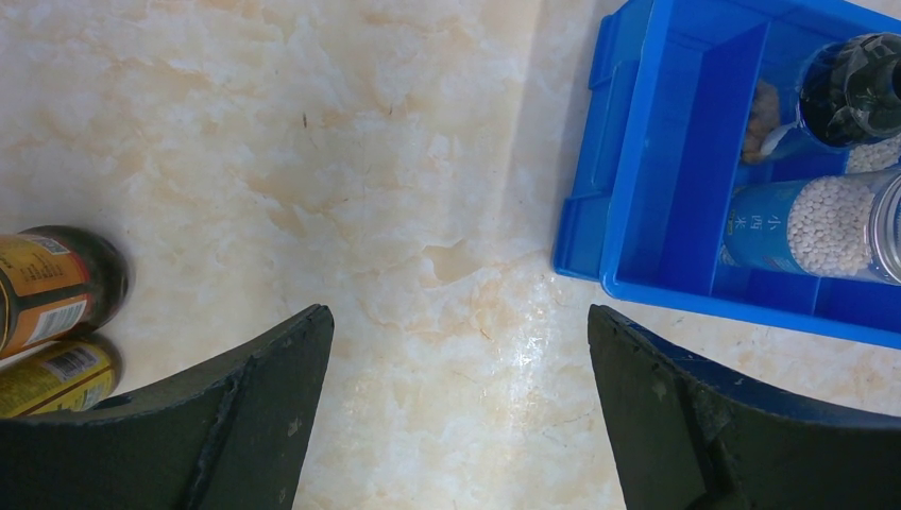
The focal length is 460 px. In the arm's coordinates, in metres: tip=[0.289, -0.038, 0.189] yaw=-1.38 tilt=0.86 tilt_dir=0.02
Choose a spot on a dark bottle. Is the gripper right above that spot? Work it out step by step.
Dark bottle: pixel (64, 268)
Spot straight below the gripper: (407, 275)
Gap right in the picture ≈ -0.176 m
Gap up in the picture ≈ 0.010 m
Picture right, in the arm's axes = (cos(yaw), sin(yaw)) = (cos(-1.38), sin(-1.38)) = (0.190, -0.982)
Picture up, in the arm's axes = (-sin(yaw), cos(yaw)) = (0.982, 0.190)
Move = gap right × picture right + gap up × picture up = -0.176 × (0.190, -0.982) + 0.010 × (0.982, 0.190) = (-0.024, 0.175) m
New position = tip + move = (0.289, -0.038) + (-0.024, 0.175) = (0.265, 0.137) m
Distance to move = √((-0.024)² + 0.175²) = 0.177 m
Lined up (within 0.02 m)? 0.177 ≥ 0.02, so no
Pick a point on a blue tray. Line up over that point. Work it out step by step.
Blue tray: pixel (683, 53)
Spot straight below the gripper: (407, 275)
Gap right in the picture ≈ 0.205 m
Gap up in the picture ≈ 0.166 m
Picture right, in the arm's axes = (cos(yaw), sin(yaw)) = (cos(-1.38), sin(-1.38)) = (0.190, -0.982)
Picture up, in the arm's axes = (-sin(yaw), cos(yaw)) = (0.982, 0.190)
Move = gap right × picture right + gap up × picture up = 0.205 × (0.190, -0.982) + 0.166 × (0.982, 0.190) = (0.202, -0.170) m
New position = tip + move = (0.289, -0.038) + (0.202, -0.170) = (0.491, -0.208) m
Distance to move = √(0.202² + (-0.170)²) = 0.264 m
Lined up already (within 0.02 m)? 0.264 ≥ 0.02, so no
